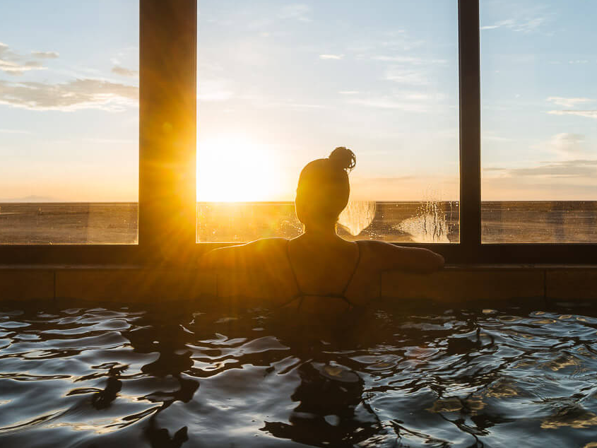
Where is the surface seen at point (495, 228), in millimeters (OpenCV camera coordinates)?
(1559, 41, 3928)

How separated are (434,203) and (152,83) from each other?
242 cm

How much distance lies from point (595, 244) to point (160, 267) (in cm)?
330

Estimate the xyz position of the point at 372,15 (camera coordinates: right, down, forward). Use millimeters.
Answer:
(630, -1735, 4306)

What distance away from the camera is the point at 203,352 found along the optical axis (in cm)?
246

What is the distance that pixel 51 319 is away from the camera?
3129 mm

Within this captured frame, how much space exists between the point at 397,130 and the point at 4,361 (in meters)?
3.15

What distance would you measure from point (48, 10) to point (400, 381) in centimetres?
419

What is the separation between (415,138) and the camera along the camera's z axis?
412cm

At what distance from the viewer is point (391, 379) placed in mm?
2012

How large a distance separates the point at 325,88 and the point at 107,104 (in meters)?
1.78

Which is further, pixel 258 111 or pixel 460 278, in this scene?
pixel 258 111

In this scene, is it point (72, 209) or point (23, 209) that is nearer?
point (23, 209)

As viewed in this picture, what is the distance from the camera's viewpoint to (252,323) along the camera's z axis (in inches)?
122

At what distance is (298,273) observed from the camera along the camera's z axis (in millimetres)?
2600

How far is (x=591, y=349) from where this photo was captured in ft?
7.78

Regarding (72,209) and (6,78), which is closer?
(6,78)

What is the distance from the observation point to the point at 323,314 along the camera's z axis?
105 inches

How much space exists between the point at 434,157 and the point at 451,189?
0.30 meters

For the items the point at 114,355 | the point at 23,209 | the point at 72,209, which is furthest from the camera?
the point at 72,209

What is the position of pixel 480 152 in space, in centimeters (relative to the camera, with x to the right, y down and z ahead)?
(142, -55, 393)

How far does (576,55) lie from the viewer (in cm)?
409

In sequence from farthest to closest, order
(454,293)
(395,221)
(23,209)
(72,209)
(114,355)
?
1. (72,209)
2. (23,209)
3. (395,221)
4. (454,293)
5. (114,355)
